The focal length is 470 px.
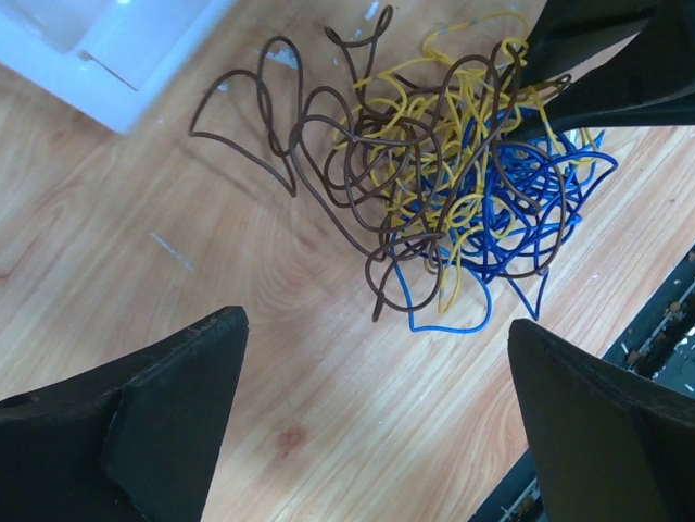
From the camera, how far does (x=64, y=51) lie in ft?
0.461

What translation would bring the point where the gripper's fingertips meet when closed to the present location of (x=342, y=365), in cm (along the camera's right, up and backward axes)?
(-1.1, -3.0, -7.7)

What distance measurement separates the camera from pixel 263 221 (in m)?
0.207

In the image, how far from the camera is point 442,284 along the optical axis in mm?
227

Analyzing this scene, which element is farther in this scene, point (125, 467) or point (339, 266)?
point (339, 266)

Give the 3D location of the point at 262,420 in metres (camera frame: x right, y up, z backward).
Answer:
(-0.040, -0.076, -0.224)

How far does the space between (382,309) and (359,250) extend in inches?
1.22

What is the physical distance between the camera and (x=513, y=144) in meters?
0.187

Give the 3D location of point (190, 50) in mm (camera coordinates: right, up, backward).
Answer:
(-53, 71, -163)

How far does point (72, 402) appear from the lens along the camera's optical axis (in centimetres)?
7.6

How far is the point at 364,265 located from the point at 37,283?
0.444ft

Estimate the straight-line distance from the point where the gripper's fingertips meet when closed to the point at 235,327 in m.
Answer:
0.043

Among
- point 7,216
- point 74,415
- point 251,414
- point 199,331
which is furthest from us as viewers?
point 251,414

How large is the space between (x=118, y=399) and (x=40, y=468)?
19 millimetres

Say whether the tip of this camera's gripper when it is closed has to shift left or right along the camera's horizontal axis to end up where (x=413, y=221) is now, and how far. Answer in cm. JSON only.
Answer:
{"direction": "right", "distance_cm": 2.0}

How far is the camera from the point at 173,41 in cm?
15.7

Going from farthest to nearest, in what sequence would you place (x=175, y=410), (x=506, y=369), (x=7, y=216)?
1. (x=506, y=369)
2. (x=7, y=216)
3. (x=175, y=410)

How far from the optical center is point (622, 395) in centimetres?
8.2

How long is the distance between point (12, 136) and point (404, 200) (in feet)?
0.512

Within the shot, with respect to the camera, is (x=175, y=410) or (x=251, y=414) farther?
(x=251, y=414)

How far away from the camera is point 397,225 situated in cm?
21.2

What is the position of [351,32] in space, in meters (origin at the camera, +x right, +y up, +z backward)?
(0.002, 0.097, -0.199)

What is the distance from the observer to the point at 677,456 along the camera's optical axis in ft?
0.202

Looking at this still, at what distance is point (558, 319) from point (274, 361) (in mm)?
150

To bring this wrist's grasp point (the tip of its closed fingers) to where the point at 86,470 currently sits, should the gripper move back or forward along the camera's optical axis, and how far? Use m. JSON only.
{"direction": "back", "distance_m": 0.077}

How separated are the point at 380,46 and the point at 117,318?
161mm
